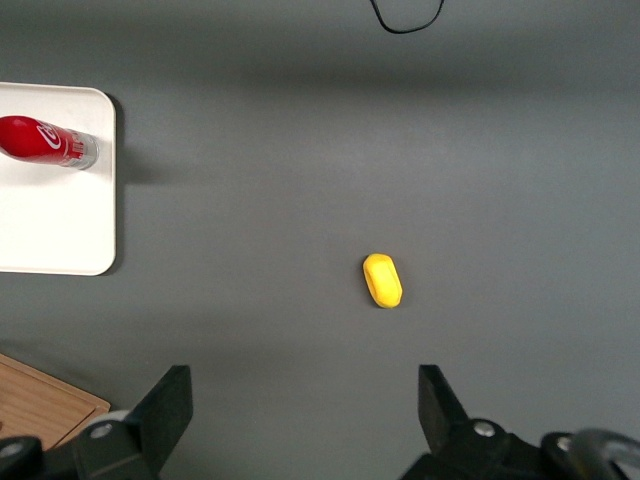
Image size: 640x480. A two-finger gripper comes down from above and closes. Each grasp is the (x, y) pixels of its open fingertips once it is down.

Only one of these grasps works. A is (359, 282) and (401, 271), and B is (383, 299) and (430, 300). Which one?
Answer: A

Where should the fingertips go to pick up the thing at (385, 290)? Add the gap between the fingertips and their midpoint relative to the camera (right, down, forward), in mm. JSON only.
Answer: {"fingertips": [[360, 286], [401, 271]], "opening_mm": 63, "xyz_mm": [83, 57, 570]}

